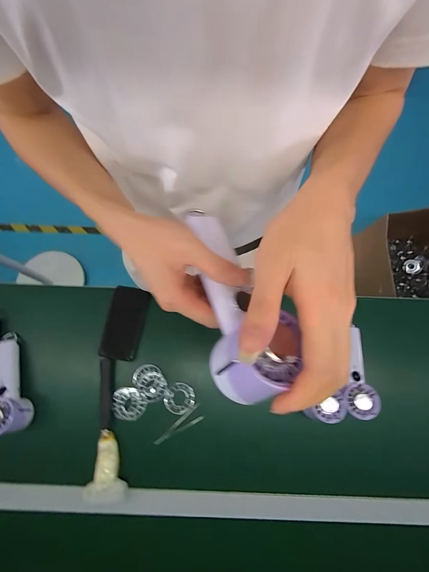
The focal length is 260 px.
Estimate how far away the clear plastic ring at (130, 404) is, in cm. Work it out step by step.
Edge pixels: (112, 403), (147, 403)
Real span ~ 7.2 cm
Span in pixels = 147 - 112 = 35 px
Depth = focal length * real span / span in pixels = 260 * 7.2 / 35 = 53.5 cm
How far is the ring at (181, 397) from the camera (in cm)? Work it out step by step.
Edge pixels: (179, 382), (179, 416)
Real span ~ 7.0 cm
Span in pixels = 416 - 382 = 34 px
Depth = focal length * real span / span in pixels = 260 * 7.0 / 34 = 53.5 cm
